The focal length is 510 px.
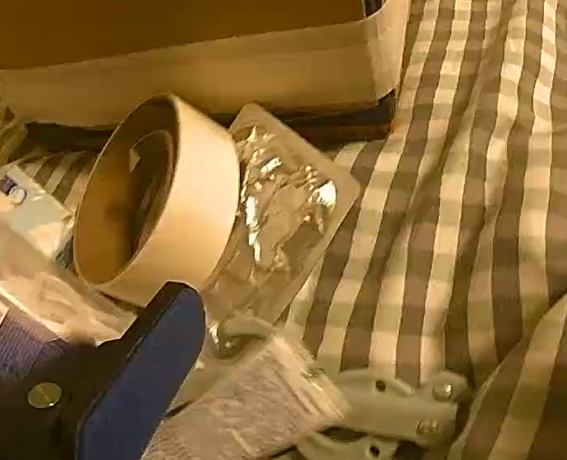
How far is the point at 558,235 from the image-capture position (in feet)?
0.49

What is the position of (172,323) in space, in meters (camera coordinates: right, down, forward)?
(-0.024, 0.020, 0.105)

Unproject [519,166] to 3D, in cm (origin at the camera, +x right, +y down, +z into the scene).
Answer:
(8.6, -2.2, 17.1)

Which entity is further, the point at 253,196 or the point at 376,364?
the point at 253,196

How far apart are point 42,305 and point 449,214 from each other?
15.0 cm

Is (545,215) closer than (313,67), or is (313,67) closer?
(545,215)

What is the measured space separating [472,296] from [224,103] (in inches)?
4.97

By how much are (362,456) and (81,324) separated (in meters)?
0.10

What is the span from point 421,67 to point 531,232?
118 millimetres

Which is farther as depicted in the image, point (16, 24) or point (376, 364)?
point (16, 24)

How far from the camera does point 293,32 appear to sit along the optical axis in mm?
172

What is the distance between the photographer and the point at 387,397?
15.3 cm

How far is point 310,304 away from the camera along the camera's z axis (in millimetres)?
187

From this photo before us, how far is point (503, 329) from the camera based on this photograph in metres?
0.15

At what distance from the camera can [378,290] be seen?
0.18 m

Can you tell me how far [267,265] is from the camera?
0.20m

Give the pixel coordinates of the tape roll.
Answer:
(162, 200)

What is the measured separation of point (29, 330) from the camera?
15.7cm
